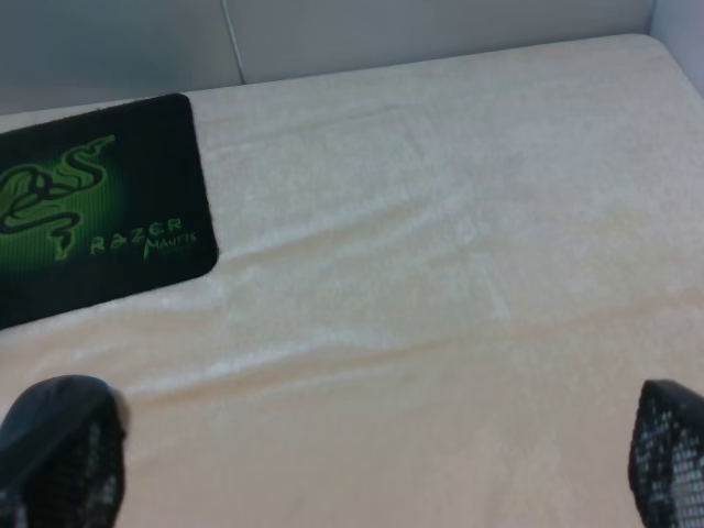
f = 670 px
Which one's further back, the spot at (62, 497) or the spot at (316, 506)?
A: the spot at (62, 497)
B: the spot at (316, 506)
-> B
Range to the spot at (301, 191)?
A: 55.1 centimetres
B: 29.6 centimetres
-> A
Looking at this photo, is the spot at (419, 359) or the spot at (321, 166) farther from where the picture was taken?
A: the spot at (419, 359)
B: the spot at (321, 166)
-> B
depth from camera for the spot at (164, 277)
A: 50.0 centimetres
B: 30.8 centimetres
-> A
